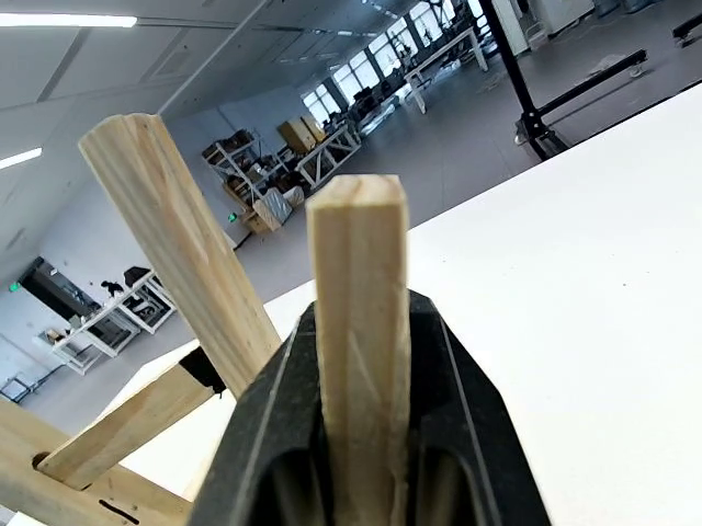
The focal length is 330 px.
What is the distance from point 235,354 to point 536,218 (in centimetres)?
30.2

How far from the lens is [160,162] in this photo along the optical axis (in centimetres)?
13.4

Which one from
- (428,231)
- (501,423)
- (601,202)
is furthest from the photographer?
(428,231)

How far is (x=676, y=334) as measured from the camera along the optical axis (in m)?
0.177

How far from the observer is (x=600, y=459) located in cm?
15.7

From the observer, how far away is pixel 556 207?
12.56 inches

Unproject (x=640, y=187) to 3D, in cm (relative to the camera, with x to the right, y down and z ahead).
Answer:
(22.8, -7.6, 27.3)

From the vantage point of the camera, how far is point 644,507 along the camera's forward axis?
0.134m

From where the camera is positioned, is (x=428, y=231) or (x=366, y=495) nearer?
(x=366, y=495)

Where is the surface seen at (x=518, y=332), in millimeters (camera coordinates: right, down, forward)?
(111, 37, 238)

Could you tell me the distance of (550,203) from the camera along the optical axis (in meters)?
0.331

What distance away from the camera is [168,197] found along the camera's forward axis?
0.132 metres

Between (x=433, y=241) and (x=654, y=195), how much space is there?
0.689 feet

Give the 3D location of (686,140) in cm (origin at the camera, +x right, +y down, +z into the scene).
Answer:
(27.6, -11.9, 27.9)

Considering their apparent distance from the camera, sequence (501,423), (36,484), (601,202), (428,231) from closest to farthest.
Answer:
1. (501,423)
2. (36,484)
3. (601,202)
4. (428,231)

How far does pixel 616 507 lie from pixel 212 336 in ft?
0.617

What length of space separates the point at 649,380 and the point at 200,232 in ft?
0.751

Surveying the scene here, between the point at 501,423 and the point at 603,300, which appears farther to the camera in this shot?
the point at 603,300

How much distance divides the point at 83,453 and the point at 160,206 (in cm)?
15.5

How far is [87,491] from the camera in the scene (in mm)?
190

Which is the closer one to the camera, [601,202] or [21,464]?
[21,464]

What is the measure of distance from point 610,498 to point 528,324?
0.374 feet

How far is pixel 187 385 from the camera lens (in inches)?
6.79
